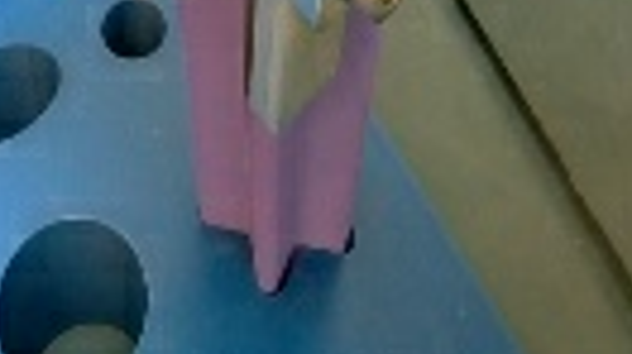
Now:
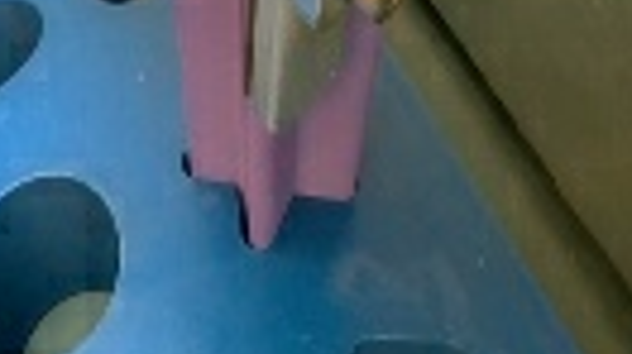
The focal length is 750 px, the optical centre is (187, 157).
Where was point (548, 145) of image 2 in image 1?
[577, 164]
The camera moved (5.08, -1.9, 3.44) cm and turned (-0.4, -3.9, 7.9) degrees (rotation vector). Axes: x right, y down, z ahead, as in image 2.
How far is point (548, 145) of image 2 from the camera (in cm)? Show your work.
Match in image 1: (577, 164)
Lens distortion: small
Corrected for the turn = (577, 164) rotated by (0.4, 3.9, -7.9) degrees = (641, 100)
Disparity in x = 641 - 548 = 93 px
Pixels from centre = 641 - 187 = 454 px
Depth = (focal length * move right - pixels from centre * move ahead) / disparity = (750 * 5.08 - 454 * 3.44) / 93 = (3810 - 1561.76) / 93 = 2248.24 / 93 = 24.2 cm
